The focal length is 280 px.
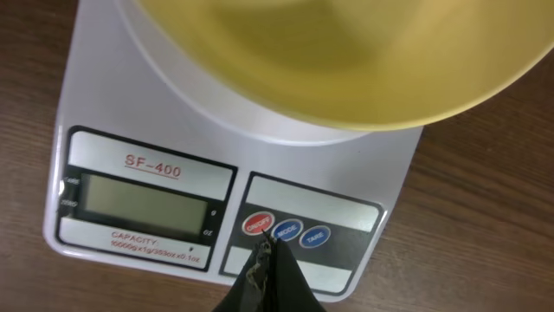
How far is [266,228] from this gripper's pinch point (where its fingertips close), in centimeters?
3.8

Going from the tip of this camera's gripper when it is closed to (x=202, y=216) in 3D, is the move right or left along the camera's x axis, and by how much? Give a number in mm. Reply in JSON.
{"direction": "left", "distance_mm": 33}

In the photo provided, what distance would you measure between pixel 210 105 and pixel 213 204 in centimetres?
4.6

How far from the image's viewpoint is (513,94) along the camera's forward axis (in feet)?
0.535

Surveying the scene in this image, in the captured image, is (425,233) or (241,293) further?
(425,233)

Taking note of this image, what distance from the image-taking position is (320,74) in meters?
0.097

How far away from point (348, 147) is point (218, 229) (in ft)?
0.231

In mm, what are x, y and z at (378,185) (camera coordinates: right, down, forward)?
(48, 14, 134)

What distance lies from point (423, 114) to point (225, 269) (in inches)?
4.45

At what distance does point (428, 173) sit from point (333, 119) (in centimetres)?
12.3

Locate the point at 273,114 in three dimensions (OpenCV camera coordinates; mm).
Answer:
(-1, -16, 108)

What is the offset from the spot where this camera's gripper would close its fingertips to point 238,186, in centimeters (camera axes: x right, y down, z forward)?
(-1.6, -2.0, 3.0)

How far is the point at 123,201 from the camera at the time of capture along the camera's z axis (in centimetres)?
12.1

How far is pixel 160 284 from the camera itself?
15.0 cm

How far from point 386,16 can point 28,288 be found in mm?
204

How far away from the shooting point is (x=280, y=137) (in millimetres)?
115

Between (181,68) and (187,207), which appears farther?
(187,207)

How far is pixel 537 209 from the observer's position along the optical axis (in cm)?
18.0

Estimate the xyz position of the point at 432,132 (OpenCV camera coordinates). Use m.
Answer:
(0.088, -0.014, 0.159)

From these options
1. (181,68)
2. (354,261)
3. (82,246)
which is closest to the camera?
(181,68)

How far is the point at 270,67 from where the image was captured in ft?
0.310

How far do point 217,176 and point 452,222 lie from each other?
146 millimetres

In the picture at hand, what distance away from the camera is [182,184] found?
122 mm

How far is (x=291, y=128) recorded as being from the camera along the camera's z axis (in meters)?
0.113

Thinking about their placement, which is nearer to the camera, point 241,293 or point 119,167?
point 241,293

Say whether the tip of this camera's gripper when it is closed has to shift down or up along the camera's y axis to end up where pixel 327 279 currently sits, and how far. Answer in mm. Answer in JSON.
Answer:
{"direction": "down", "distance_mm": 30}

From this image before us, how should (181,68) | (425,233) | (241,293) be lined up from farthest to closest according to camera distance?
(425,233) > (181,68) > (241,293)
